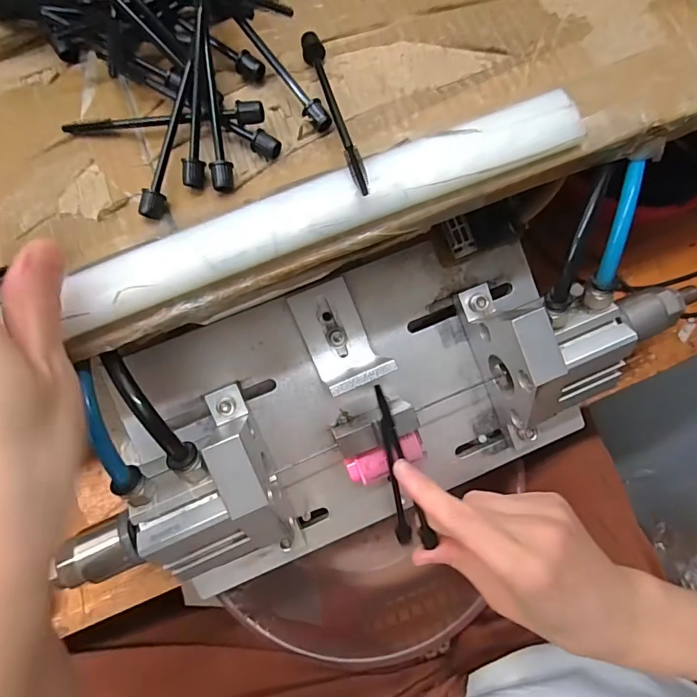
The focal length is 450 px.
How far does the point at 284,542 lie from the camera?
0.888ft

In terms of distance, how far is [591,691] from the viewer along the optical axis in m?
0.34

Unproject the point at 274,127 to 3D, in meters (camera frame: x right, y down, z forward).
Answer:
(-0.037, -0.108, 0.222)

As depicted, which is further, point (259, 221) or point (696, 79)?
point (696, 79)

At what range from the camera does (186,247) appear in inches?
7.62

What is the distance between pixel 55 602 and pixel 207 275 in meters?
0.26

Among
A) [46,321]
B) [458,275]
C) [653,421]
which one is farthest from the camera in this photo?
[653,421]

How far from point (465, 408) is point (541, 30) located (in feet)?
0.70

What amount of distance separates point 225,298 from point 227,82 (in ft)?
0.38

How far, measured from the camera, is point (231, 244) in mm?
194

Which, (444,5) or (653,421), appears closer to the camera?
(444,5)

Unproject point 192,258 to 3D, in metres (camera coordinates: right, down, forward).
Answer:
(-0.066, -0.038, 0.192)

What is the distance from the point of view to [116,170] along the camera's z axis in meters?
0.22

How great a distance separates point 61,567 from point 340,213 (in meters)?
0.22

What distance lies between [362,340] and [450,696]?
27.1cm

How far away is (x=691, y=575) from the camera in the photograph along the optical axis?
552mm

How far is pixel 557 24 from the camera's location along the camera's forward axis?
0.754 feet

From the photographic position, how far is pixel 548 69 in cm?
22.3

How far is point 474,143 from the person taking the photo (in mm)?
200

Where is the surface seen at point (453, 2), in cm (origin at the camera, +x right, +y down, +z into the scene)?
(5.4, -17.8, 23.3)

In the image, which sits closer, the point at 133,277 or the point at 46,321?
the point at 46,321

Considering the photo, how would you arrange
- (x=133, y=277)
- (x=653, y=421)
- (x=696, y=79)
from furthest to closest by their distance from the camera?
1. (x=653, y=421)
2. (x=696, y=79)
3. (x=133, y=277)

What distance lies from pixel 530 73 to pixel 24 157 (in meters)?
0.25
